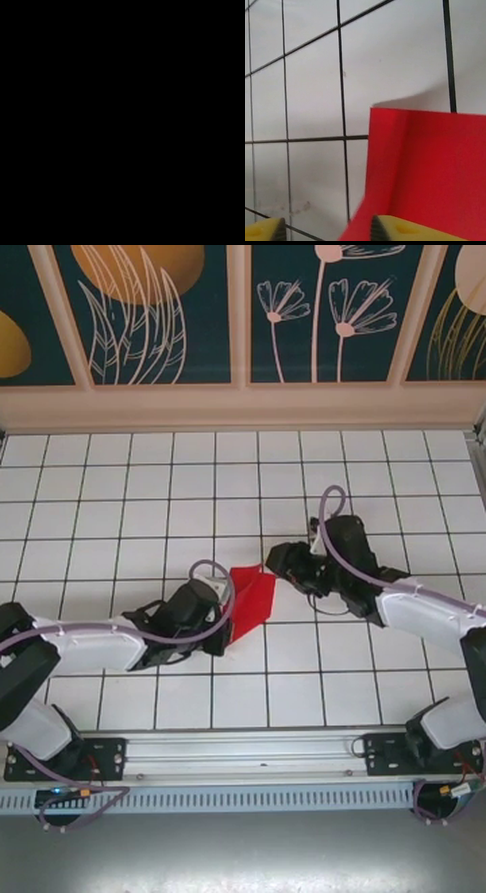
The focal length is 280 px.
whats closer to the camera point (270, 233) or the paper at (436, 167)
Point (270, 233).
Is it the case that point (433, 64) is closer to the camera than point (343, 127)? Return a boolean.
True
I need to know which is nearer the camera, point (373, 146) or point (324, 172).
Point (373, 146).
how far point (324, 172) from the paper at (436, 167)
12.0 centimeters.
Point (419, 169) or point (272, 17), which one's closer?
Point (419, 169).
